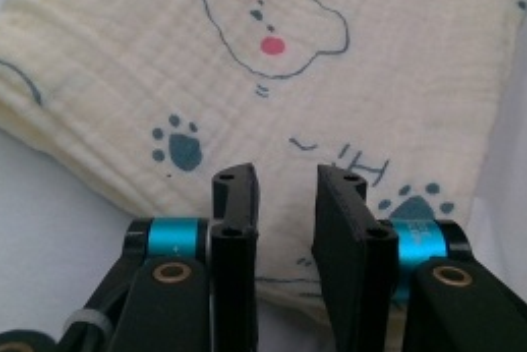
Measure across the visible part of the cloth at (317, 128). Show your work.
Actual span ~ 14.9 cm
Edges: (1, 128), (491, 128)
Span in pixels = 491 - 1 = 490 px
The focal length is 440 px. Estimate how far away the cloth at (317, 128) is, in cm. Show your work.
Depth = focal length * actual span / span in pixels = 440 * 14.9 / 490 = 13.4 cm
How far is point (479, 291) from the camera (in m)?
0.066
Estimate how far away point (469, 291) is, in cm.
6.6
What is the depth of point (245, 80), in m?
0.139
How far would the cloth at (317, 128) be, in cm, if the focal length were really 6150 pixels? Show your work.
Depth = focal length * actual span / span in pixels = 6150 * 14.9 / 490 = 187.0 cm
